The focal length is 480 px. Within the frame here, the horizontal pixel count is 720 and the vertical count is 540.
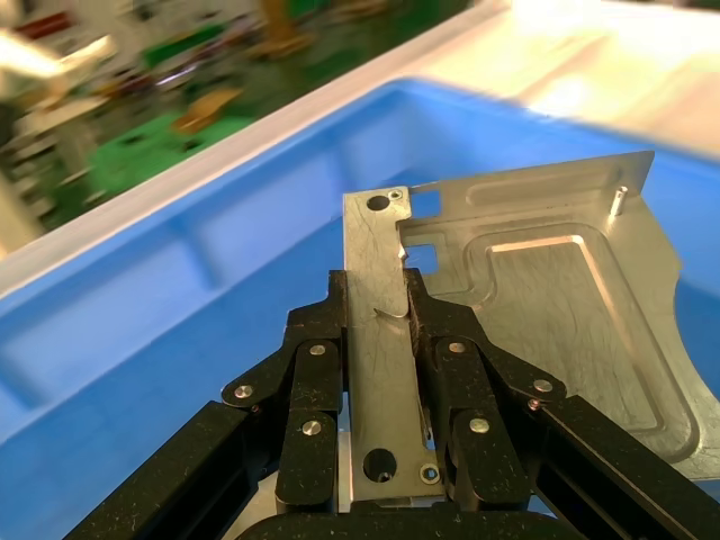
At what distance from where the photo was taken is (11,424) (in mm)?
271

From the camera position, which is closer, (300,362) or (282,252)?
(300,362)

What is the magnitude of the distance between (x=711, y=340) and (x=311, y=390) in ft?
0.763

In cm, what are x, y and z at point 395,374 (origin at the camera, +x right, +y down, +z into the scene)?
(1.0, 2.9, 13.4)

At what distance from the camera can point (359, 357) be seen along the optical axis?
139mm

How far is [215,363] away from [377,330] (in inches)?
6.82

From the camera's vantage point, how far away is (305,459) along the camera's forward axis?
88mm

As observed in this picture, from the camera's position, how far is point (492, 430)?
0.094 m

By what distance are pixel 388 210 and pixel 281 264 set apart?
0.164m

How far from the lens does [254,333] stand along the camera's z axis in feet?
0.972

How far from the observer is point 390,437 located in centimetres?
12.2

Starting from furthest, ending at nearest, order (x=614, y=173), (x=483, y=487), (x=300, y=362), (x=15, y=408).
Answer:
(x=15, y=408) > (x=614, y=173) > (x=300, y=362) > (x=483, y=487)

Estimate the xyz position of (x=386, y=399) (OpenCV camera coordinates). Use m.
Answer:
(0.007, 0.035, 0.129)

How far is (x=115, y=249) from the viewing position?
0.259 meters

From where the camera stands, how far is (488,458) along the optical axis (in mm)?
89

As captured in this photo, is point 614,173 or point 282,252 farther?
point 282,252

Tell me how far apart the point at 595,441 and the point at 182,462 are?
7.6 cm

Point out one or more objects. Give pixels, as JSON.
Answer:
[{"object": "blue bin", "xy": [87, 371]}]
